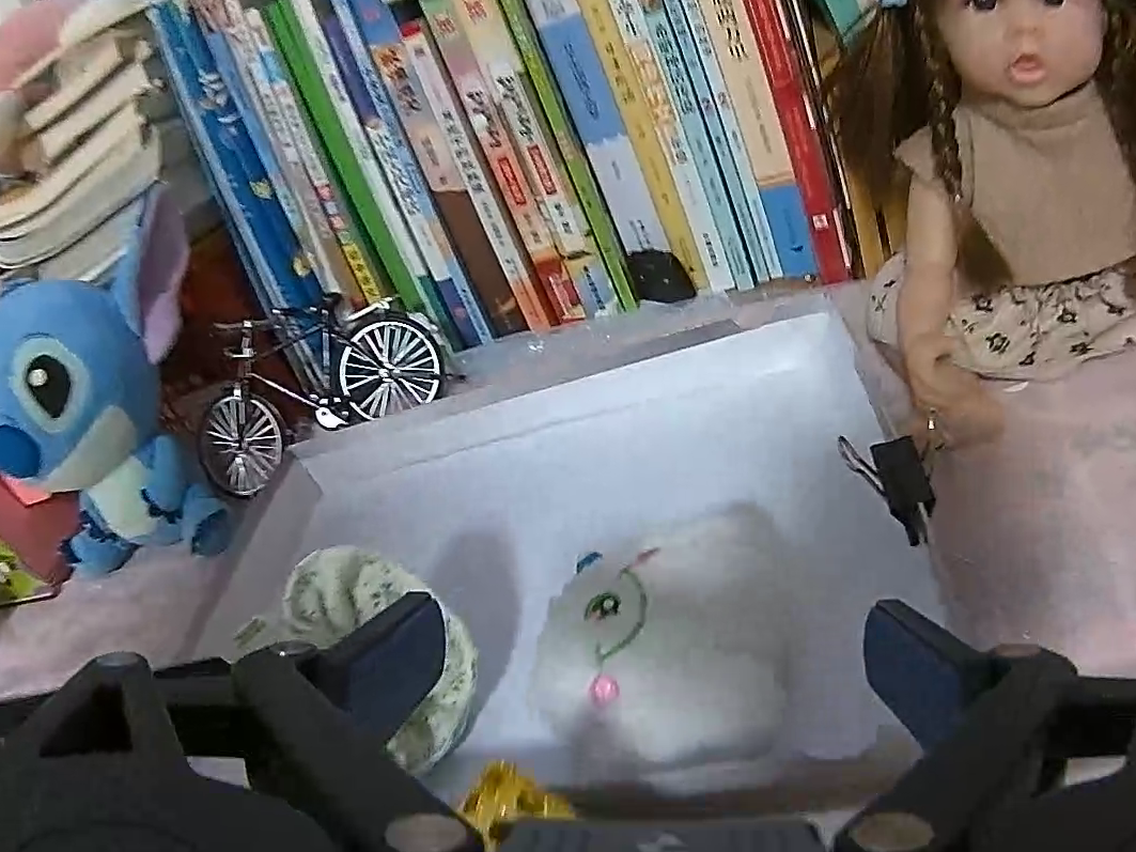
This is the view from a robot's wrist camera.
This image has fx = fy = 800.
Question: For someone facing the camera, would it be right to tell them the white plush is on their left compared to the doll?
[A] yes
[B] no
Answer: B

Question: To shift a digital zoom from framing the binder clip to framing the white plush, which horizontal direction must the view pan in the image, right or left?
[A] right
[B] left
Answer: B

Question: Is the left half of the image free of the doll?
[A] no
[B] yes
Answer: B

Question: For a person standing where the camera is and facing the same way, which hand, right or left, is nearer to the binder clip?
[A] right
[B] left
Answer: A

